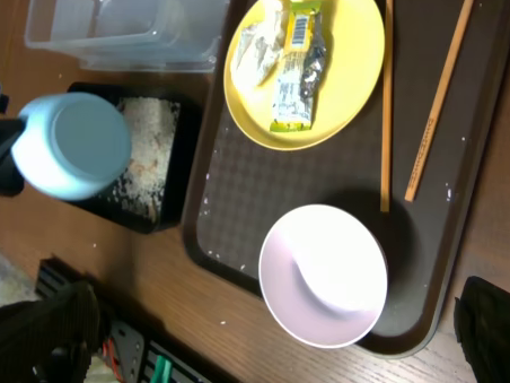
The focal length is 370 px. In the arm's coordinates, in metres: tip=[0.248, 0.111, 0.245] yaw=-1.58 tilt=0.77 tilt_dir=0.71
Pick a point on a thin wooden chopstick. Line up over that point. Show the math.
Thin wooden chopstick: pixel (421, 160)
Where the gripper would land: (434, 252)
Error right in the image ≈ -0.007 m
Error up in the image ≈ 0.076 m
Image right, in the arm's axes = (cos(yaw), sin(yaw)) = (cos(-1.58), sin(-1.58)) = (-0.009, -1.000)
Image up, in the arm's axes = (-sin(yaw), cos(yaw)) = (1.000, -0.009)
Move = error right × image right + error up × image up = -0.007 × (-0.009, -1.000) + 0.076 × (1.000, -0.009) = (0.076, 0.006) m
Goal = tip + move = (0.248, 0.111) + (0.076, 0.006) = (0.324, 0.117) m
Distance to move = √(0.076² + 0.006²) = 0.076 m
Already lined up (within 0.02 m)? 0.076 ≥ 0.02, so no
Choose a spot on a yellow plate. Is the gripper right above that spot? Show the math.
Yellow plate: pixel (353, 27)
Where the gripper would land: (434, 252)
Error right in the image ≈ -0.060 m
Error up in the image ≈ 0.210 m
Image right, in the arm's axes = (cos(yaw), sin(yaw)) = (cos(-1.58), sin(-1.58)) = (-0.009, -1.000)
Image up, in the arm's axes = (-sin(yaw), cos(yaw)) = (1.000, -0.009)
Move = error right × image right + error up × image up = -0.060 × (-0.009, -1.000) + 0.210 × (1.000, -0.009) = (0.211, 0.058) m
Goal = tip + move = (0.248, 0.111) + (0.211, 0.058) = (0.459, 0.169) m
Distance to move = √(0.211² + 0.058²) = 0.219 m
Lined up (within 0.02 m)? 0.219 ≥ 0.02, so no
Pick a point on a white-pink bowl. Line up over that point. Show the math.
White-pink bowl: pixel (323, 268)
Where the gripper would land: (434, 252)
Error right in the image ≈ -0.099 m
Error up in the image ≈ -0.019 m
Image right, in the arm's axes = (cos(yaw), sin(yaw)) = (cos(-1.58), sin(-1.58)) = (-0.009, -1.000)
Image up, in the arm's axes = (-sin(yaw), cos(yaw)) = (1.000, -0.009)
Move = error right × image right + error up × image up = -0.099 × (-0.009, -1.000) + (-0.019) × (1.000, -0.009) = (-0.018, 0.099) m
Goal = tip + move = (0.248, 0.111) + (-0.018, 0.099) = (0.230, 0.210) m
Distance to move = √((-0.018)² + 0.099²) = 0.101 m
Already lined up (within 0.02 m)? 0.101 ≥ 0.02, so no
